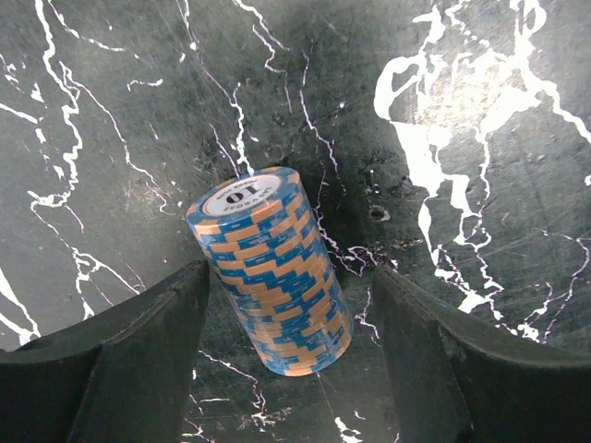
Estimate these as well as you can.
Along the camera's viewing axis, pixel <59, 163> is 15 cm out.
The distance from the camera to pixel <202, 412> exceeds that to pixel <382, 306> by 9 cm.
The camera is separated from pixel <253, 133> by 14 cm.
